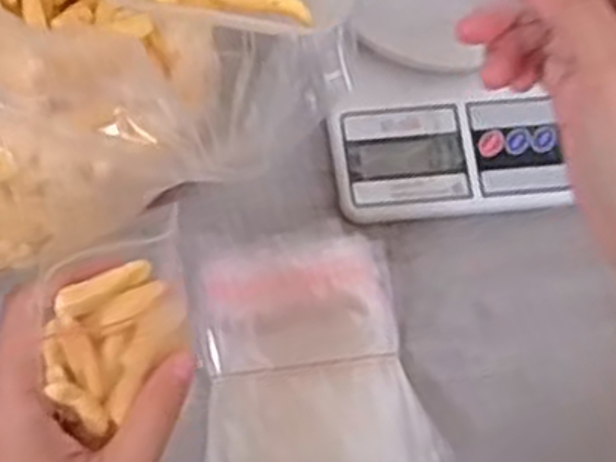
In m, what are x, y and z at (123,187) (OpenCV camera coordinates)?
(-0.075, -0.017, 0.407)

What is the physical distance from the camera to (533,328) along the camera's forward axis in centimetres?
57.3

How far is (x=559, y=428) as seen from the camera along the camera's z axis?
56.1cm

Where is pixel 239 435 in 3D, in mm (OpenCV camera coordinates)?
(-36, 103, 530)

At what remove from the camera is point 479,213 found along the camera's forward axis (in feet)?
1.941

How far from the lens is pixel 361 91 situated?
59.2 centimetres

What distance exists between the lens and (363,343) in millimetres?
560

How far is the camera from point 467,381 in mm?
565

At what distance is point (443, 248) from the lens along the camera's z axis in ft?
1.930

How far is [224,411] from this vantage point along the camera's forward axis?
1.743ft

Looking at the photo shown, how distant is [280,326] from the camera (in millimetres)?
543

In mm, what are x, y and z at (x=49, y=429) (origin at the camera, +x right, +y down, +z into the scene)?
(-87, 66, 341)
